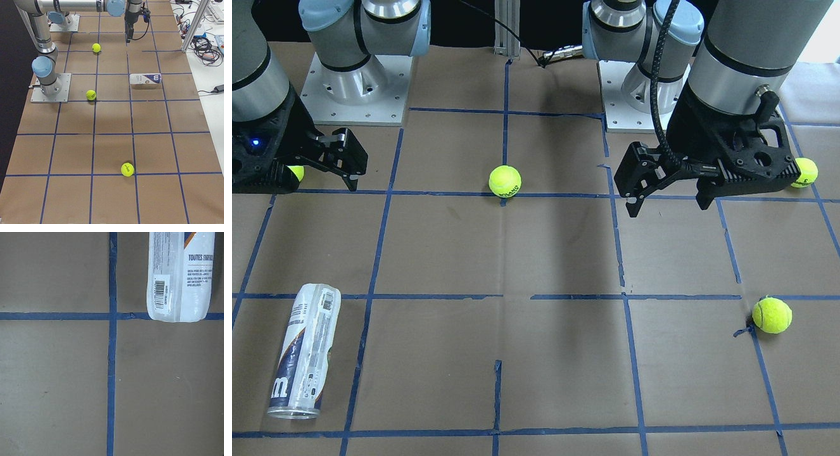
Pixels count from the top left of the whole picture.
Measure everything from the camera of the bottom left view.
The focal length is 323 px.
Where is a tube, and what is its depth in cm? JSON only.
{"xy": [182, 251], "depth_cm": 34.9}
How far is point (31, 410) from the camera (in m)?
0.469
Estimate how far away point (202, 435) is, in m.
0.480
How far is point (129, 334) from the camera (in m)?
0.444
